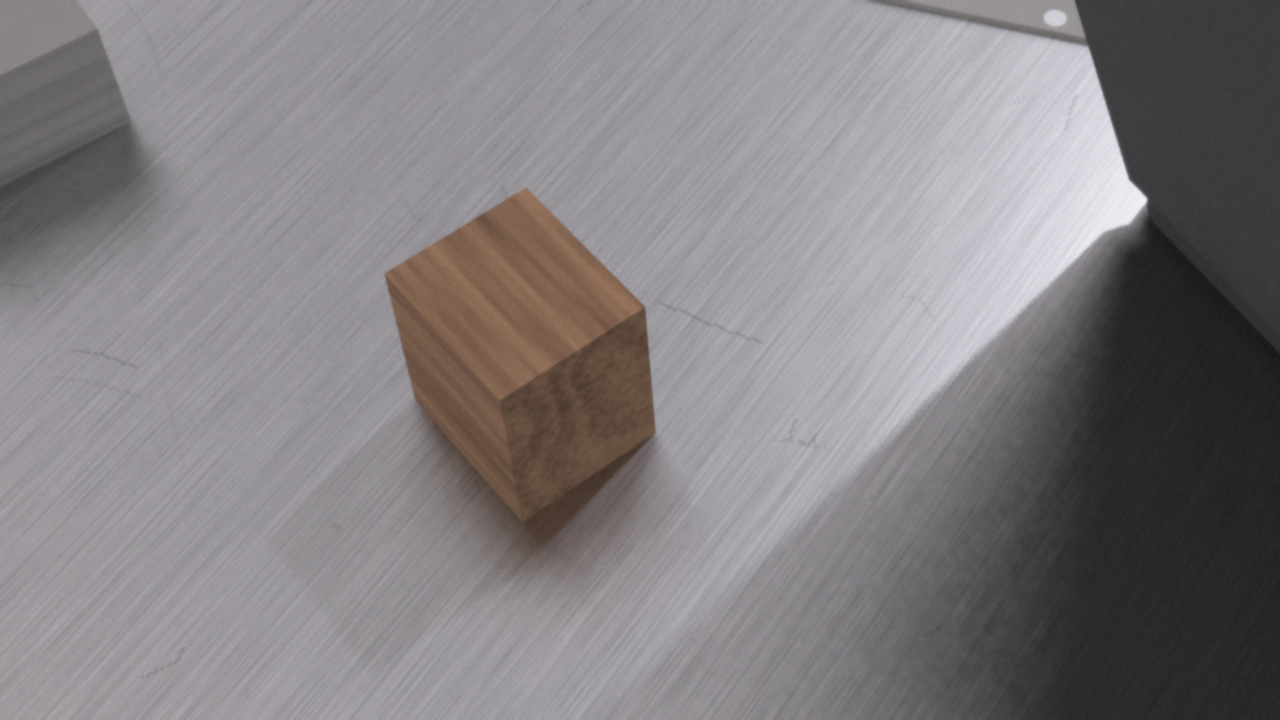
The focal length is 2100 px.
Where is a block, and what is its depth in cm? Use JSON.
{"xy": [524, 351], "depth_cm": 37.7}
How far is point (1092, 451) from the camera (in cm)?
40.7
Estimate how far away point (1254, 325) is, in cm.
41.8
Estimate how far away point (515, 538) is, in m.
0.402
